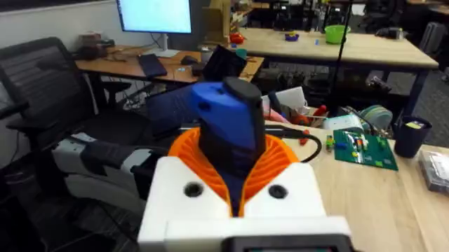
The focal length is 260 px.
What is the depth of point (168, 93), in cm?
118.8
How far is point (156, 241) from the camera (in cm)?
11.9
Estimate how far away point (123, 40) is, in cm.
277.3
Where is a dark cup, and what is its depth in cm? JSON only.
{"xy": [411, 136], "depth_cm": 70.4}
